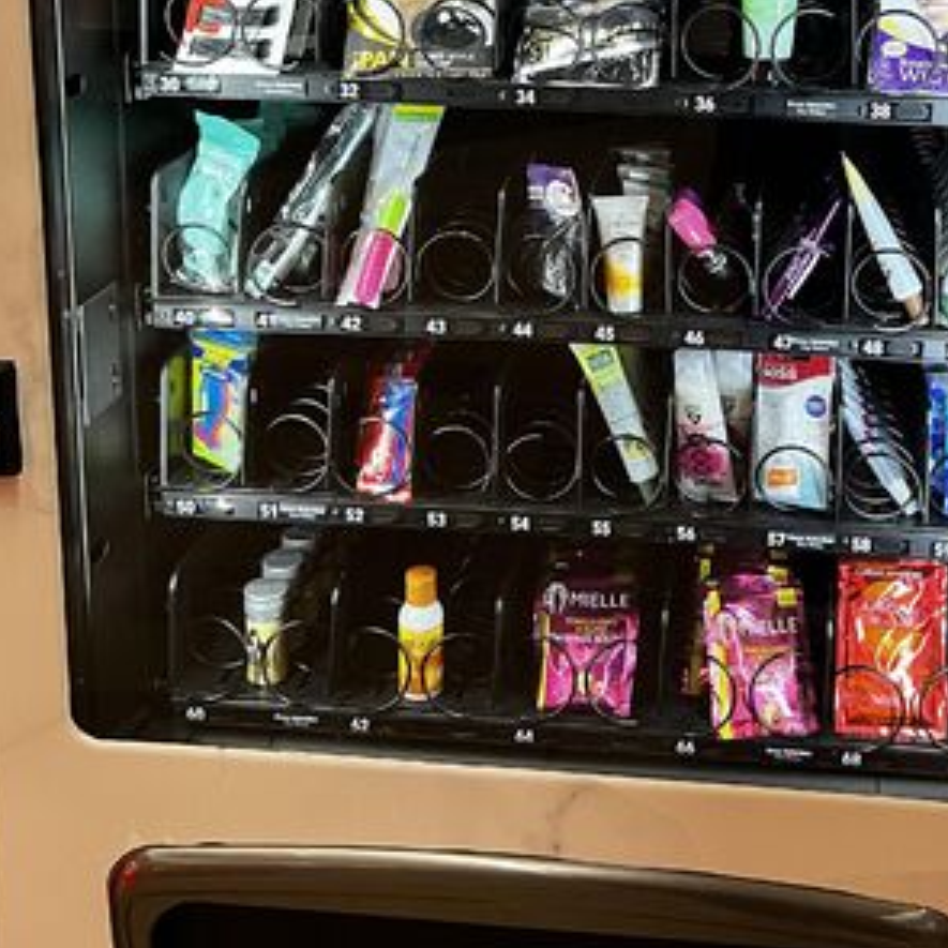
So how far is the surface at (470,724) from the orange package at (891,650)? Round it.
~0.4 m
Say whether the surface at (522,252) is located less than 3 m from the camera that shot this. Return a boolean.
True
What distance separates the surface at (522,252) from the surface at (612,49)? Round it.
~0.2 m
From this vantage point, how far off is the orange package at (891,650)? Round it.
~1.9 m
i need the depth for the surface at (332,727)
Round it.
~1.8 m
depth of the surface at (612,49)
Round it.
~1.8 m
